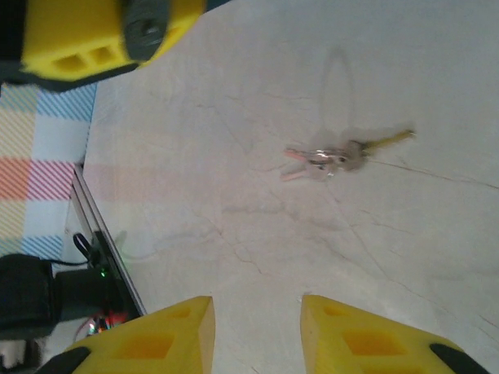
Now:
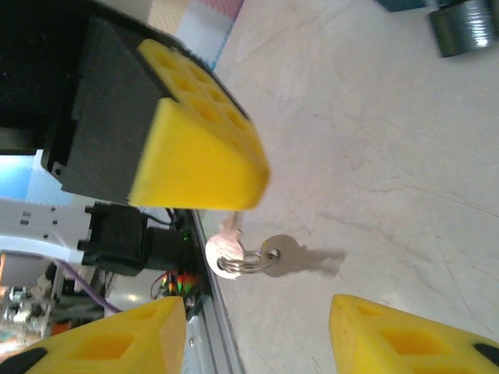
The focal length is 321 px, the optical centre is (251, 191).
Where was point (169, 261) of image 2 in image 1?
[89, 305]
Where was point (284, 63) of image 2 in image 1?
[160, 60]
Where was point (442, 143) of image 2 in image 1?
[319, 101]
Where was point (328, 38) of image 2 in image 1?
[194, 23]
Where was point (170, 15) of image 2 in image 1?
hidden
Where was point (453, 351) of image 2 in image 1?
on the gripper
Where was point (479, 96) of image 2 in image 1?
[340, 44]
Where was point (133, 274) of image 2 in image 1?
[47, 332]
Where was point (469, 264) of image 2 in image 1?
[372, 222]
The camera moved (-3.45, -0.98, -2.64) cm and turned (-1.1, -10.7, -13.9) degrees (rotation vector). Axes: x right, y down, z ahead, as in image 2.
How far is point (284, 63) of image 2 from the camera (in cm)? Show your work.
In image 1: (160, 60)
Lens distortion: small
With the camera's turn undone = (160, 60) rotated by (1.1, 10.7, 13.9) degrees = (255, 46)
Parallax in x = 255 - 284 = -29 px
Pixels from centre = 255 - 251 = 4 px
Depth = (focal length * move right - pixels from centre * move ahead) / parallax = (321 * (-3.45) - 4 * (-2.64)) / (-29) = (-1107.45 - (-10.56)) / (-29) = -1096.89 / (-29) = 37.8 cm
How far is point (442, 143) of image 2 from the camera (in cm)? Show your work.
In image 1: (319, 101)
Lens distortion: small
With the camera's turn undone = (319, 101) rotated by (1.1, 10.7, 13.9) degrees = (407, 116)
Parallax in x = 407 - 442 = -35 px
Pixels from centre = 407 - 251 = 156 px
Depth = (focal length * move right - pixels from centre * move ahead) / parallax = (321 * (-3.45) - 156 * (-2.64)) / (-35) = (-1107.45 - (-411.84)) / (-35) = -695.61 / (-35) = 19.9 cm
